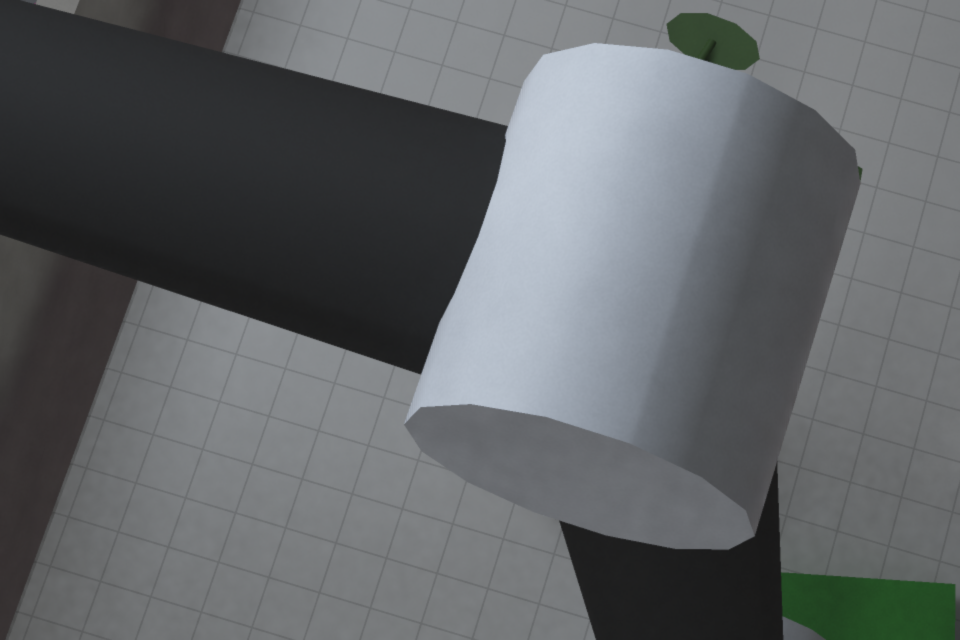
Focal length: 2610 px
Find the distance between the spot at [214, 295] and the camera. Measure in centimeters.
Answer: ~74.0 cm.
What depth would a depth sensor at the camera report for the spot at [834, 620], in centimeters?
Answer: ~130.7 cm.
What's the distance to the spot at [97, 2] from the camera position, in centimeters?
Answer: ~132.5 cm.
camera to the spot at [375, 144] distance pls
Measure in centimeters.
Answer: ~69.9 cm.
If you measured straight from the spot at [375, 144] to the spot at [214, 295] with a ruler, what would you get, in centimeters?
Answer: ~7.4 cm.
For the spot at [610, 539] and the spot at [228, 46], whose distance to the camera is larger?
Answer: The spot at [228, 46].
